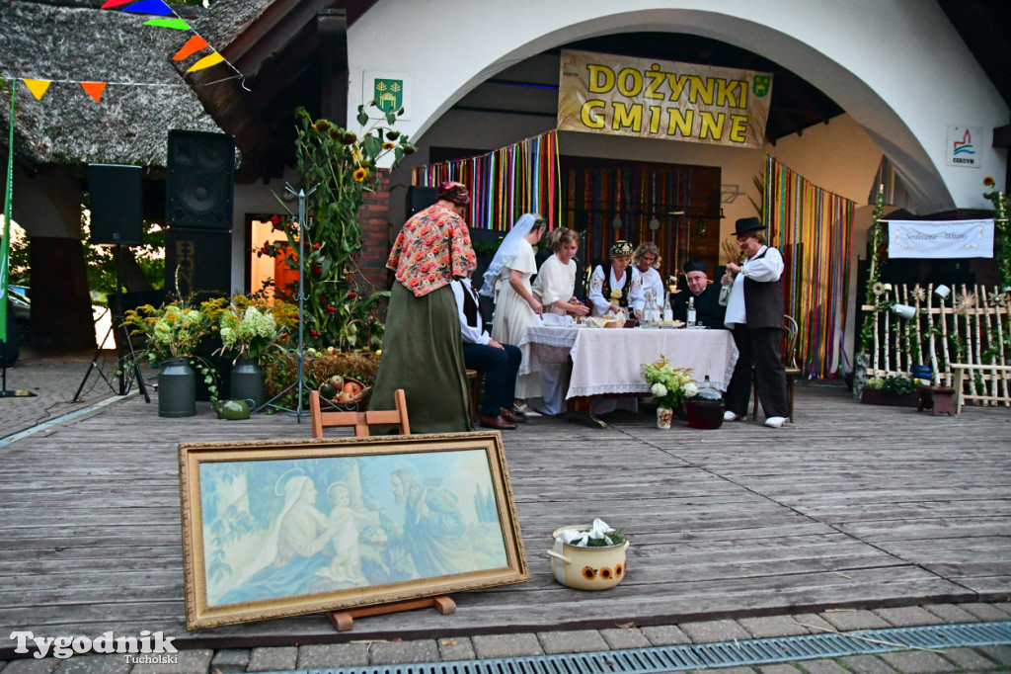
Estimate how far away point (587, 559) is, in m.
2.512
